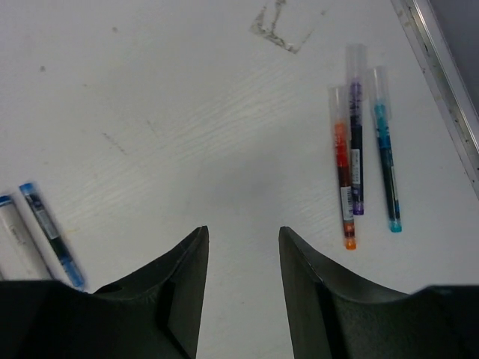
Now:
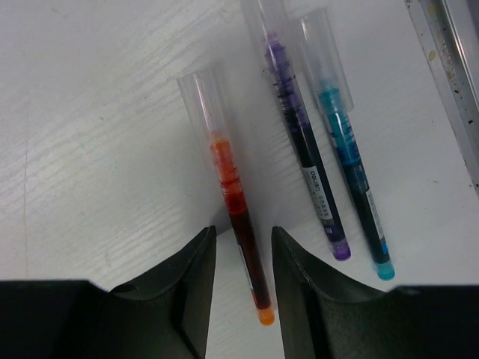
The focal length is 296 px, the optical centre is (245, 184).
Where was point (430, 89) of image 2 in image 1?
[436, 112]
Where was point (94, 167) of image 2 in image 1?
[248, 135]
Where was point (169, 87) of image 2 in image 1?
[296, 98]
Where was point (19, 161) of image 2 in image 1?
[211, 128]
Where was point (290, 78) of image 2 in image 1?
[358, 100]
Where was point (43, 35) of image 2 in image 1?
[243, 68]
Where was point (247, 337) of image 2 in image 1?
hidden
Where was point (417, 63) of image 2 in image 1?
[428, 98]
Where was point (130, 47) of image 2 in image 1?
[282, 77]
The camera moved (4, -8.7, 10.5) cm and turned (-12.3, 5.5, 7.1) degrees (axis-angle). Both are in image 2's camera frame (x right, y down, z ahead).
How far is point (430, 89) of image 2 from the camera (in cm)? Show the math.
Match in image 1: (436, 112)
Lens distortion: small
Corrected for the turn = (436, 112) rotated by (12.3, -5.5, -7.1) degrees = (398, 23)
Disparity in y = 23 - 89 = -66 px
Pixels from centre = 23 - 184 = -161 px
Depth = (focal length · move down - pixels from centre · move ahead) / disparity = (296 · (-8.7) - (-161) · 10.5) / (-66) = (-2575.2 - (-1690.5)) / (-66) = -884.7 / (-66) = 13.4 cm
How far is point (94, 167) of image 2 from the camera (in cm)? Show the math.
Match in image 1: (248, 135)
Lens distortion: small
Corrected for the turn = (248, 135) rotated by (12.3, -5.5, -7.1) degrees = (208, 68)
Disparity in x = 208 - 94 = 114 px
Pixels from centre = 208 - 245 = -37 px
Depth = (focal length · move right - pixels from centre · move ahead) / disparity = (296 · 4 - (-37) · 10.5) / 114 = (1184 - (-388.5)) / 114 = 1572.5 / 114 = 13.8 cm
